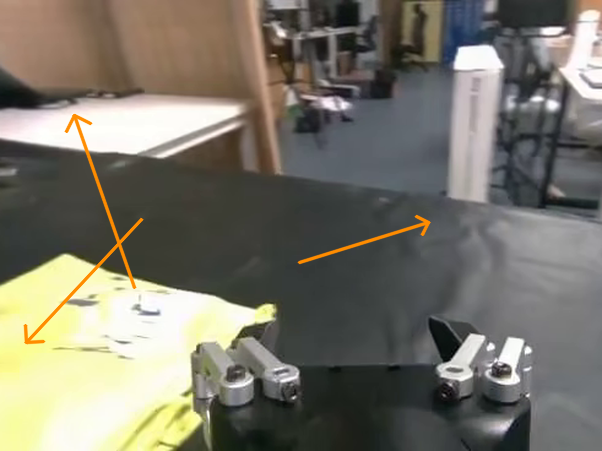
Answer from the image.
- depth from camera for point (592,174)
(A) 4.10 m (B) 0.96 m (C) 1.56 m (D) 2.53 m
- (D) 2.53 m
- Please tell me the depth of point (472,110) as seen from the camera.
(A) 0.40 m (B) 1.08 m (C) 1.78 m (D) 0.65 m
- (B) 1.08 m
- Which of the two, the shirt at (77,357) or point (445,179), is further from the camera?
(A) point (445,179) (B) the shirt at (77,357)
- (A) point (445,179)
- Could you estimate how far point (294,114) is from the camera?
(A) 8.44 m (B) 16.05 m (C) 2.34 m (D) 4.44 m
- (D) 4.44 m
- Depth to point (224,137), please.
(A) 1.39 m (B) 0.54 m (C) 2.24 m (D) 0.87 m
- (A) 1.39 m
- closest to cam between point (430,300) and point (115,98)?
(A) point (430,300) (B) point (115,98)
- (A) point (430,300)
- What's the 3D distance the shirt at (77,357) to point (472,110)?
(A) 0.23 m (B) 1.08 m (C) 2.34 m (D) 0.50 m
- (B) 1.08 m
